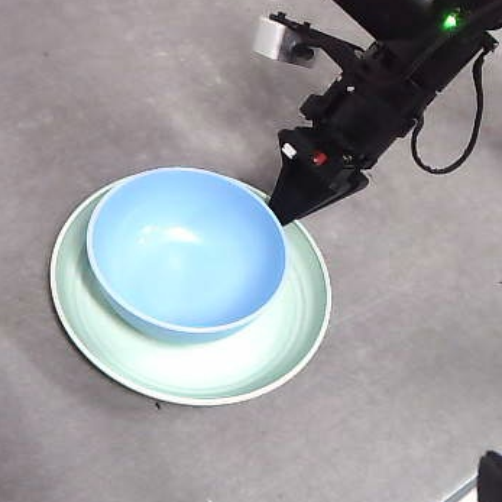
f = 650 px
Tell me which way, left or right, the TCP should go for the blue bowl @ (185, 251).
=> Left.
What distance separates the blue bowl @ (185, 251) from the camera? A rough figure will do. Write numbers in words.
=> Five hundred millimetres.
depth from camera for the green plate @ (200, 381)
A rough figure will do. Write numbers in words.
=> Four hundred forty-four millimetres.
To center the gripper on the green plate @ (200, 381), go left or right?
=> Left.
